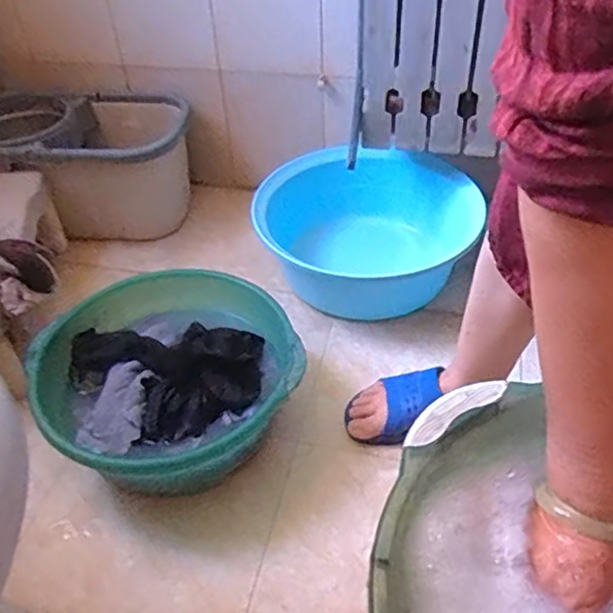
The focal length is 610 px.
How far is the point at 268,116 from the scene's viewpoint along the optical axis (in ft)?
4.05

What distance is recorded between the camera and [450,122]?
985mm

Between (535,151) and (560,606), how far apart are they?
276mm

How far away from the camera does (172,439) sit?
75.4 cm

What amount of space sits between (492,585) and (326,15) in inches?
37.86

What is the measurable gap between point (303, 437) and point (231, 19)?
2.510 ft

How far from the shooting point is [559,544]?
1.278ft

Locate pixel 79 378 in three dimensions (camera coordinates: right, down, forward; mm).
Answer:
(-306, 97, 826)

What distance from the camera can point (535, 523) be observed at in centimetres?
40.7

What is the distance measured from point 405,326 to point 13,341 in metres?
0.59

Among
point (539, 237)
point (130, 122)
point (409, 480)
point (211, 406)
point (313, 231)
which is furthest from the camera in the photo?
point (130, 122)

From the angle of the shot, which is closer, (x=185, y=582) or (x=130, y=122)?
(x=185, y=582)

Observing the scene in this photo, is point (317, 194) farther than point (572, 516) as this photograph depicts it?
Yes

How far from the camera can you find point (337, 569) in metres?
0.71

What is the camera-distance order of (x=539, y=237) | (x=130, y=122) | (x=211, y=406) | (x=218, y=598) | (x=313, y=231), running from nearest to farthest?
(x=539, y=237)
(x=218, y=598)
(x=211, y=406)
(x=313, y=231)
(x=130, y=122)

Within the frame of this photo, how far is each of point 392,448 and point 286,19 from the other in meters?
0.79

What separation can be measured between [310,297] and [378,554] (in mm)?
737

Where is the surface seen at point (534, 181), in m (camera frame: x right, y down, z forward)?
(0.105, -0.058, 0.283)

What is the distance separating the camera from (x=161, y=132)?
1.26 meters

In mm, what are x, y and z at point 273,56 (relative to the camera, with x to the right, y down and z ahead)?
(-62, -471, 1156)

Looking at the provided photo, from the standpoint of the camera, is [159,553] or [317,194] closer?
[159,553]

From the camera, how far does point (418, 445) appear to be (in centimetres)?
40.2

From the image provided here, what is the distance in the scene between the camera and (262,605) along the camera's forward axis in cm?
69.3
